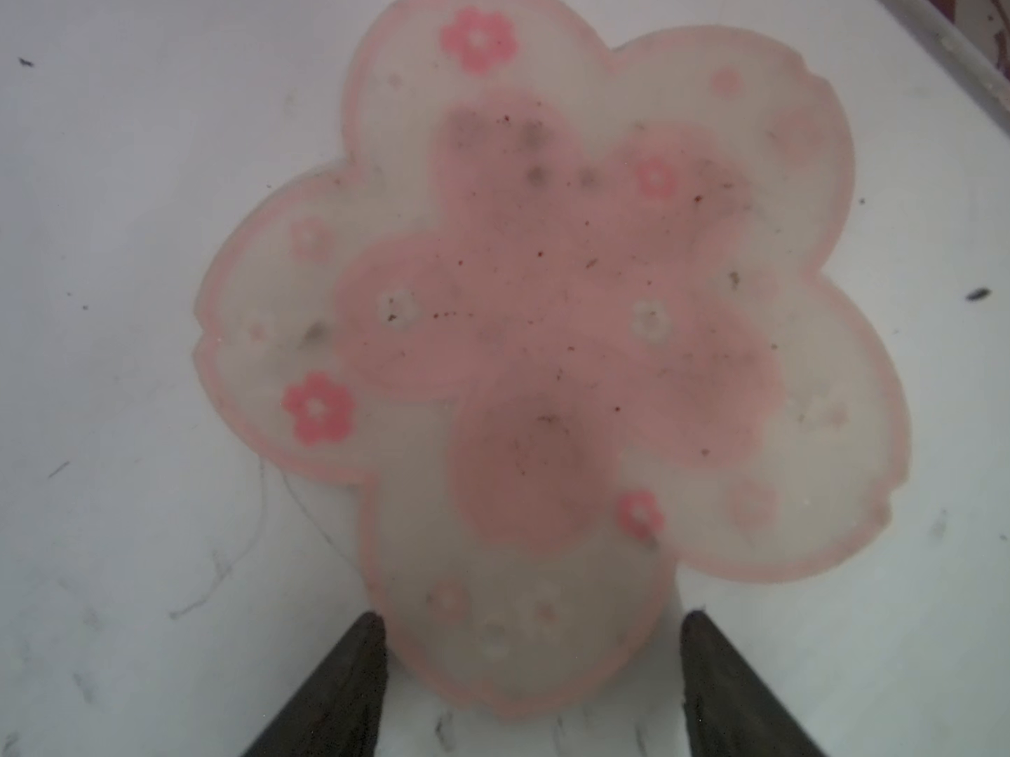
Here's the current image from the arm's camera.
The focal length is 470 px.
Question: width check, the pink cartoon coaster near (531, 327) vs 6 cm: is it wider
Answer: Yes.

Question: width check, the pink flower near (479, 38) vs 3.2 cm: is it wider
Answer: No.

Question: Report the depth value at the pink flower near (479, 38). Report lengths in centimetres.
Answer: About 11.3 cm.

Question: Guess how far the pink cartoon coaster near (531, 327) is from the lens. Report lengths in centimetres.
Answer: About 10.3 cm.

